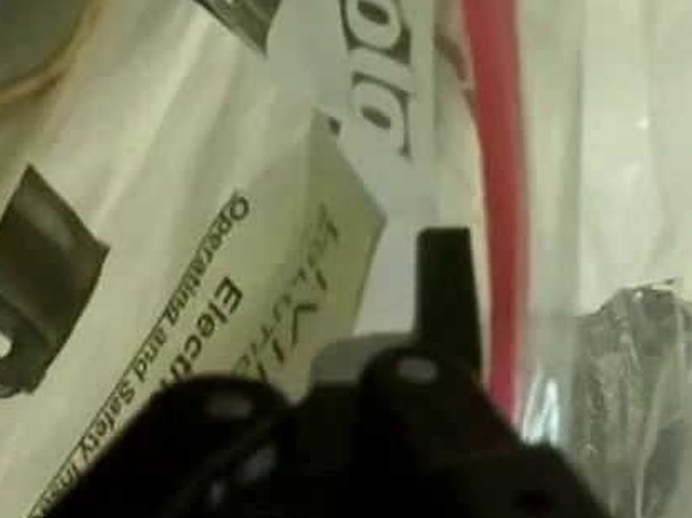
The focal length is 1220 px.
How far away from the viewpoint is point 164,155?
35.7cm

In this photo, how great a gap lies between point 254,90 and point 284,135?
0.016 m

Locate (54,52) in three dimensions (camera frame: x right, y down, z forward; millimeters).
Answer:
(-71, -51, 303)

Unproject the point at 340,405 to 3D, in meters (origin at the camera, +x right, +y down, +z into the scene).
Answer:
(0.000, 0.015, 0.130)

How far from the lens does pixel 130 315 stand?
375mm

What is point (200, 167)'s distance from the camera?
0.359 meters

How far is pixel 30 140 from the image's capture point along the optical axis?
31.2 centimetres

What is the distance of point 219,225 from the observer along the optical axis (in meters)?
0.364

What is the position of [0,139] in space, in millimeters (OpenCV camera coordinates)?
(-86, -31, 313)

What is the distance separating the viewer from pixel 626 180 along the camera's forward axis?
10.88 inches

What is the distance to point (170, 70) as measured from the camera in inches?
13.69

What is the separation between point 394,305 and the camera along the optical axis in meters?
0.320

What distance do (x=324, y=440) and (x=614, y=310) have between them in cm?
29.9

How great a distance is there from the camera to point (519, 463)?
0.103 m
